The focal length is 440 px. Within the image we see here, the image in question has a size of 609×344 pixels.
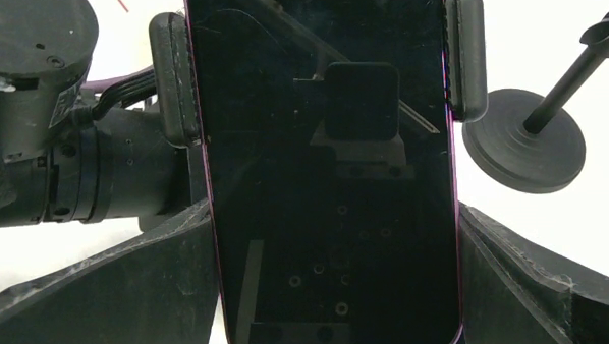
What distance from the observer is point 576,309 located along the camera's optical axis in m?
0.066

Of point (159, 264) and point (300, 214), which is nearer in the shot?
point (159, 264)

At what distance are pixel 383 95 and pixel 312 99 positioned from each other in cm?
1.9

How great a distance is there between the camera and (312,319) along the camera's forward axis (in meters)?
0.120

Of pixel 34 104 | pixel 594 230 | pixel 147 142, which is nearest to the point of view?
pixel 34 104

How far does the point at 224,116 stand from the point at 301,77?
0.022 meters

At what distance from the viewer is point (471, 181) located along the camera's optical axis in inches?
14.35

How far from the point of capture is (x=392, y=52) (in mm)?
112

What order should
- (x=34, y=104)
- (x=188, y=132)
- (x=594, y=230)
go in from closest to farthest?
1. (x=188, y=132)
2. (x=34, y=104)
3. (x=594, y=230)

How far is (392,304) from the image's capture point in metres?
0.118

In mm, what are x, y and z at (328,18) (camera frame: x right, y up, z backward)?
(6, 39, -111)

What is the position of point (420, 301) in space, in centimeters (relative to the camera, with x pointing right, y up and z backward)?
(3.2, -3.5, -11.8)

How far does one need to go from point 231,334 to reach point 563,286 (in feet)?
0.279

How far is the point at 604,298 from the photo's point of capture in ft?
0.215

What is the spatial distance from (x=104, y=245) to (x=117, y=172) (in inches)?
5.47

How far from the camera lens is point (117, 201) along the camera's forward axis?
216 millimetres

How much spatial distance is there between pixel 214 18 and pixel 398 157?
5.9cm

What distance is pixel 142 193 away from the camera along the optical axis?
22.1 centimetres

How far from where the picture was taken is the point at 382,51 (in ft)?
0.367

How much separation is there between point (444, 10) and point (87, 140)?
16.3 centimetres

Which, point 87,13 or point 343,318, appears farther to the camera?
point 87,13

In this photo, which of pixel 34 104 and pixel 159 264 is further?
pixel 34 104

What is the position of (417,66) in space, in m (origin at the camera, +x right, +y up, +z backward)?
(0.030, 0.028, -0.112)
